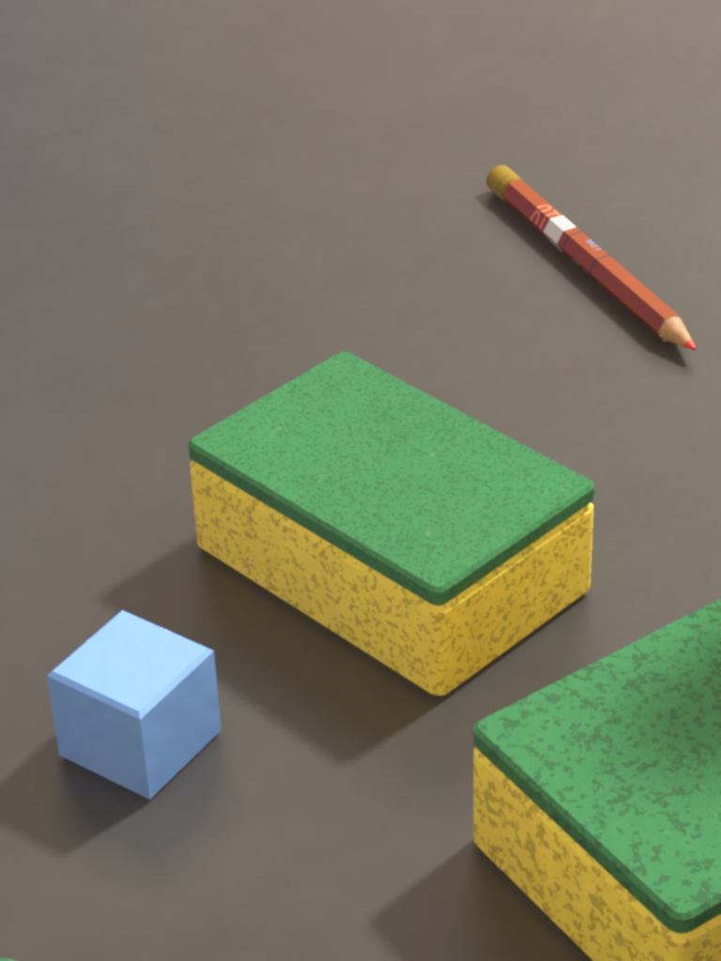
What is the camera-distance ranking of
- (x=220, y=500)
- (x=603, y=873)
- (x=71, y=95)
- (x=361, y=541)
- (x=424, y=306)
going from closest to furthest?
(x=603, y=873)
(x=361, y=541)
(x=220, y=500)
(x=424, y=306)
(x=71, y=95)

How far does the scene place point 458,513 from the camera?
553 mm

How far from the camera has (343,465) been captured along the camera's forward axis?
57.1 cm

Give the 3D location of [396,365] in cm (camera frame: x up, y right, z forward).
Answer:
(3.5, 1.1, 67.2)

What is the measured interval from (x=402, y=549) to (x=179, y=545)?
8.6 cm

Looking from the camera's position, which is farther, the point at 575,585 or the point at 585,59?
the point at 585,59

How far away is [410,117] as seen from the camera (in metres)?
0.800

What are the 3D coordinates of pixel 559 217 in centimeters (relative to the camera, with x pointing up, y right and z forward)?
(8.6, 6.5, 72.2)

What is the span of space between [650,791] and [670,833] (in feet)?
0.042

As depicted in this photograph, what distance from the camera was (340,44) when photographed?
33.43 inches

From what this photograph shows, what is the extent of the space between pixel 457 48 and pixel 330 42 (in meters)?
0.049

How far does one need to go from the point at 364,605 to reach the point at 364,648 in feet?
0.047

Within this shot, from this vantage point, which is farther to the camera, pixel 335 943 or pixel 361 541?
pixel 361 541

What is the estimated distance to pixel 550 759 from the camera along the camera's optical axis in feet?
1.577

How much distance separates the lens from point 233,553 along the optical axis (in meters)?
0.589

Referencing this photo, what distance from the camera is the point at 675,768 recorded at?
47.7 cm

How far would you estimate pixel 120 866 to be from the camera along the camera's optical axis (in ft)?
1.674
